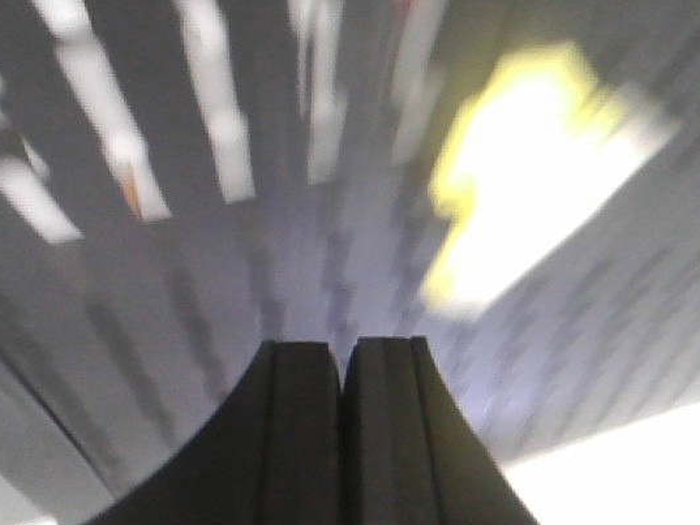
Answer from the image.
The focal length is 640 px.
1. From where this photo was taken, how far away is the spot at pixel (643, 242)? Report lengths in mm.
It's roughly 185 millimetres from the lens.
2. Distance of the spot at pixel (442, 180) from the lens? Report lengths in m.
I'd estimate 0.148 metres.
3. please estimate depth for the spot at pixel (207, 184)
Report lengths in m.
I'd estimate 0.130 metres.
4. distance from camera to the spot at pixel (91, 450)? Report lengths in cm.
Estimated at 20.7 centimetres.
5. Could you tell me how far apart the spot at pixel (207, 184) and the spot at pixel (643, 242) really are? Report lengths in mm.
About 125 millimetres apart.
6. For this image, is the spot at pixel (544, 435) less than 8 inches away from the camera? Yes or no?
no
